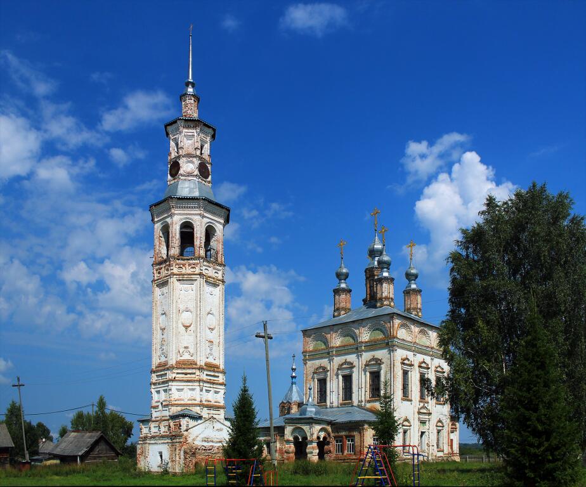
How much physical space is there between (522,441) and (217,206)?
71.2ft

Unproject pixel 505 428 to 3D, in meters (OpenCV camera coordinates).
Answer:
(7.42, 6.45, 22.00)

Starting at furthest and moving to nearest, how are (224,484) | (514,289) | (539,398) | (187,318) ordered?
(187,318) → (514,289) → (224,484) → (539,398)

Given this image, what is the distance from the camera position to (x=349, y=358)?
40969 millimetres

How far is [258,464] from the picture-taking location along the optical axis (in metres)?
22.1

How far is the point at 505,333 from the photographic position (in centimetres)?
2809

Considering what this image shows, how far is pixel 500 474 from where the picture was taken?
20.8 m

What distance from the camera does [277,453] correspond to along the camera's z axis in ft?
119

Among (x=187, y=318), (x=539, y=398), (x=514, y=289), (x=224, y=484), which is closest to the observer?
(x=539, y=398)

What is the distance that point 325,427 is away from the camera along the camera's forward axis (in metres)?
36.2

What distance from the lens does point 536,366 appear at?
18953 millimetres

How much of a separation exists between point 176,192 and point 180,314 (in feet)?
22.4

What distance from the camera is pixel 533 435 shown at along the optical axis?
18.3 m

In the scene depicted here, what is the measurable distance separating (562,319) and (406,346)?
44.7 feet

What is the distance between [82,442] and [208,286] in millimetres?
15654

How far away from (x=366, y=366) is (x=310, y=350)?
5.11m

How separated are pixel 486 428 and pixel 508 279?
259 inches

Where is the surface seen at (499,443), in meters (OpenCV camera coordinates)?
(8.30, 8.04, 25.34)

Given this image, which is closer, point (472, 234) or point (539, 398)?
point (539, 398)

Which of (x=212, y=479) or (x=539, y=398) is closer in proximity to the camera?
(x=539, y=398)

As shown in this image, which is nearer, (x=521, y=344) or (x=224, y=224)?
(x=521, y=344)

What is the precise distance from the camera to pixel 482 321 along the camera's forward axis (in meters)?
28.0

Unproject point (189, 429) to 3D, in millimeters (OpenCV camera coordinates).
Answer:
(-4998, 9028, 30578)
